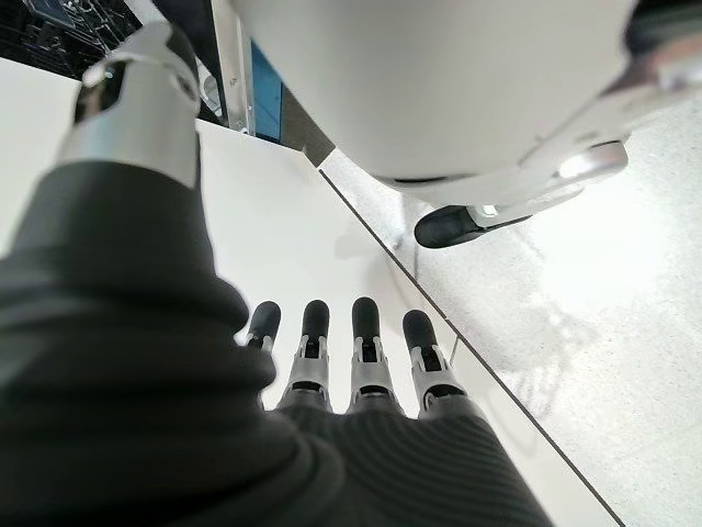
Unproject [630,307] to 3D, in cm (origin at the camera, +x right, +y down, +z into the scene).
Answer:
(42.2, 8.9, 49.1)

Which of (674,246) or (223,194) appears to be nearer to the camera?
(223,194)

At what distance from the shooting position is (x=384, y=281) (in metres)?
0.44

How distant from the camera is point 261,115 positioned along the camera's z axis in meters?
0.45

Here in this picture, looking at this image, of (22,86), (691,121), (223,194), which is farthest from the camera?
(691,121)

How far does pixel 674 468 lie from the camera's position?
47.7cm

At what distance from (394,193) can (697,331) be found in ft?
1.45

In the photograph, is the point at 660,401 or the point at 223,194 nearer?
the point at 223,194

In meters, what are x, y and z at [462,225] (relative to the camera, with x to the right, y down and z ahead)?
(0.202, -0.027, 0.517)

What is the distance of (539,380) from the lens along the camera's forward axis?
54.1 centimetres

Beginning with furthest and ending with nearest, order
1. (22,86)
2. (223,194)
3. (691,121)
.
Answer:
(691,121) → (223,194) → (22,86)

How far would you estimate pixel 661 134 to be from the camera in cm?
46.3

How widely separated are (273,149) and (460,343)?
37.4 cm

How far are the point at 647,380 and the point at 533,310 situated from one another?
16.0 centimetres

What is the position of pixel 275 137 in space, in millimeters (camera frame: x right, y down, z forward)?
(-73, -152, 494)

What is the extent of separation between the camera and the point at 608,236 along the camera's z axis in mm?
496

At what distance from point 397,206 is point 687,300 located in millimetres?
401

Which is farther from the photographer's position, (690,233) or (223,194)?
(690,233)

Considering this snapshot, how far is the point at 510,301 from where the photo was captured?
55.2cm

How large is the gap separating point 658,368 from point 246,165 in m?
0.61

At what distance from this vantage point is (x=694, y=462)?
467 millimetres

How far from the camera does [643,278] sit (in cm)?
48.2

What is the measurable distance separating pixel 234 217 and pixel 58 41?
1.702ft
